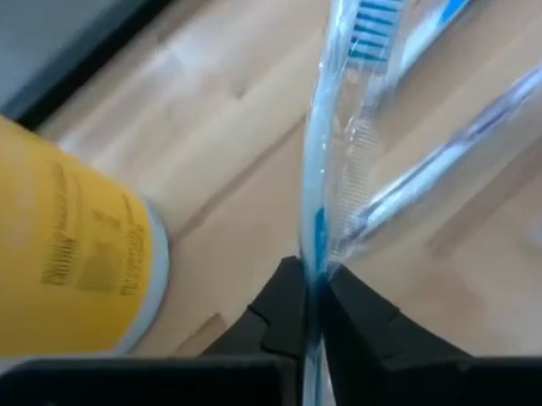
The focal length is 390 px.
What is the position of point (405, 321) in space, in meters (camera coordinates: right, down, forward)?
(0.025, 0.022, 0.070)

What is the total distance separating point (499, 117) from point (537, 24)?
0.05 metres

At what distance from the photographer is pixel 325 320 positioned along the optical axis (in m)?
0.09

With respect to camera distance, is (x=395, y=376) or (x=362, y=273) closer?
(x=395, y=376)

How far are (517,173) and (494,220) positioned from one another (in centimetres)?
2.2

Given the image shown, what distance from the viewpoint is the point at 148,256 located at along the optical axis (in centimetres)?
17.2

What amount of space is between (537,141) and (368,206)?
0.244 ft

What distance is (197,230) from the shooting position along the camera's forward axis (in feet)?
0.68

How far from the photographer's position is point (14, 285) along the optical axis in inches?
4.29

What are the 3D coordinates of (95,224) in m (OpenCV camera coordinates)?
(-0.063, 0.008, 0.140)

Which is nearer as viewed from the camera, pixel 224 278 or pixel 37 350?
pixel 37 350

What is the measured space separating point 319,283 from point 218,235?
0.11 metres

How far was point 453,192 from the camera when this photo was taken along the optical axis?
0.550 feet

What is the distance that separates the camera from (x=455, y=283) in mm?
160

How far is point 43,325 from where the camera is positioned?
124mm

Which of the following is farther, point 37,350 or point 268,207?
point 268,207

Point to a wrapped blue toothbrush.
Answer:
(320,170)

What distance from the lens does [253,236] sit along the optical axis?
0.20 m
